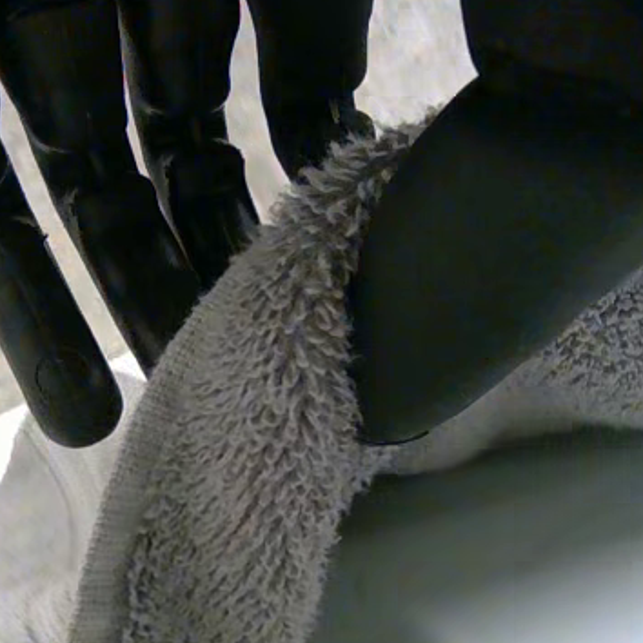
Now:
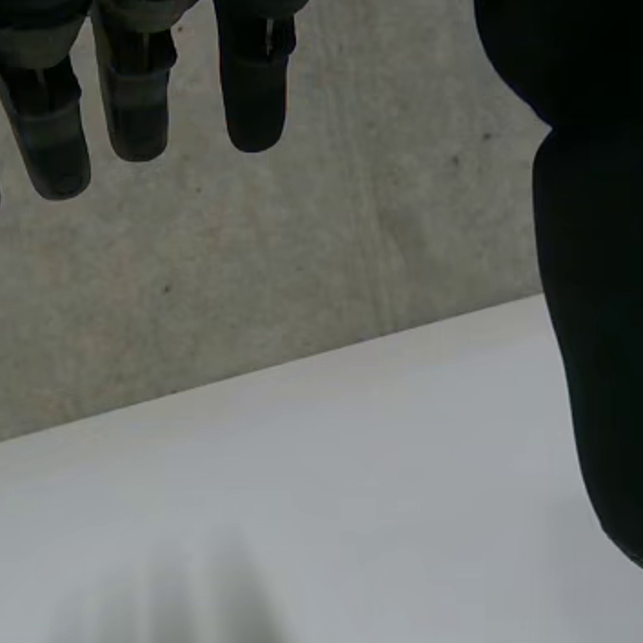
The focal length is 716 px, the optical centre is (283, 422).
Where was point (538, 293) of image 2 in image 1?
hidden
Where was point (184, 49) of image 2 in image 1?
out of view
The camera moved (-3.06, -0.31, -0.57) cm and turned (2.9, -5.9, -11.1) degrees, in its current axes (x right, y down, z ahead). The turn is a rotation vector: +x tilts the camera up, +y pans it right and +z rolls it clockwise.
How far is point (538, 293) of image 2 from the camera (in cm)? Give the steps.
Same point in image 1: hidden, so can't triangulate
Depth by eye ≈ 76.0 cm
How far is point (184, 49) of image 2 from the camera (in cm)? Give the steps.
Same point in image 1: out of view, so can't triangulate
Depth by eye ≈ 63.5 cm
